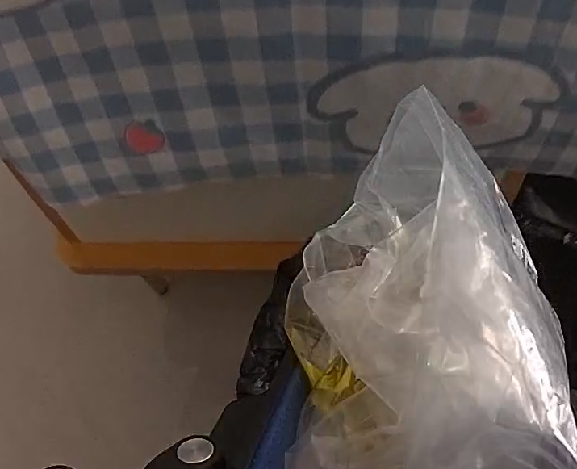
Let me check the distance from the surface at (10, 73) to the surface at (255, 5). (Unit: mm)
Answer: Around 136 millimetres.
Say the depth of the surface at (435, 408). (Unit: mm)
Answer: 75 millimetres from the camera.
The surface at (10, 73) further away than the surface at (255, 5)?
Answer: Yes.
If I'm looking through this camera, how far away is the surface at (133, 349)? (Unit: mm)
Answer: That's 582 millimetres.
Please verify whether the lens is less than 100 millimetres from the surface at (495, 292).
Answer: Yes.
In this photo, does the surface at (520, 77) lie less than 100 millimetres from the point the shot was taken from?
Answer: No.
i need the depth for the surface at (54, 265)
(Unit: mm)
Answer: Looks like 659 millimetres.
